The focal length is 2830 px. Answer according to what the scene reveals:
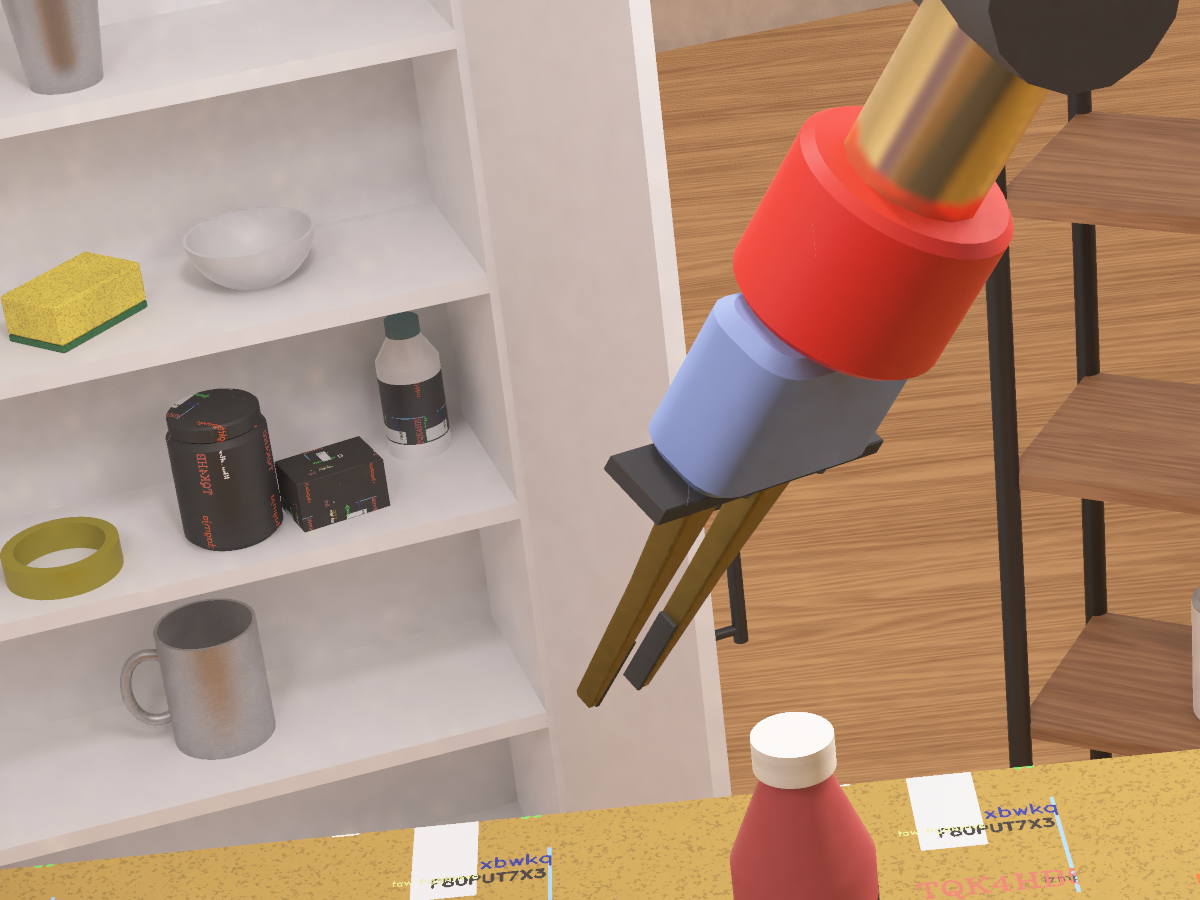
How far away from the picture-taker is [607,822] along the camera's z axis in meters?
1.267

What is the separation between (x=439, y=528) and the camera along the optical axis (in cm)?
233.3

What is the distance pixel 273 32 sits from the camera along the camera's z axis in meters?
2.205

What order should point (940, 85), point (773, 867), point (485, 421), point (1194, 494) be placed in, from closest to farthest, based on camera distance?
point (940, 85), point (773, 867), point (1194, 494), point (485, 421)

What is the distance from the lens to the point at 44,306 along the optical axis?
2194 mm

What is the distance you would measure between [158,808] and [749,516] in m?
1.600

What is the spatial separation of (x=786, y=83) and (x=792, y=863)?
3535 mm

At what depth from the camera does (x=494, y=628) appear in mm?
2575

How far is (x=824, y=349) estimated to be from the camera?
2.506 ft

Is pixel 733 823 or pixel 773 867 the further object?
pixel 733 823

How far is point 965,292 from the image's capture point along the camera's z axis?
761mm

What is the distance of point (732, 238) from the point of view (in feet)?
12.834

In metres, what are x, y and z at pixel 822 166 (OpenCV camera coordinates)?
(0.059, -0.075, 0.750)

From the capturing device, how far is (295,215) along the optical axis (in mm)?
2314

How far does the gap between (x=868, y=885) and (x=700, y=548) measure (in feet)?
0.685

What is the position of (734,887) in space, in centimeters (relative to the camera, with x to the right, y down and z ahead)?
(4.9, 15.9, 102.4)

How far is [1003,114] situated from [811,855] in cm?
35.5

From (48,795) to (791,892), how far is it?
4.941ft

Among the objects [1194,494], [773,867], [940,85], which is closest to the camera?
[940,85]

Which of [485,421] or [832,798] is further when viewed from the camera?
[485,421]

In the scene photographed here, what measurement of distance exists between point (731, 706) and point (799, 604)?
0.678 feet

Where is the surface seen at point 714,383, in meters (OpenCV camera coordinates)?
(0.032, -0.018, 0.778)
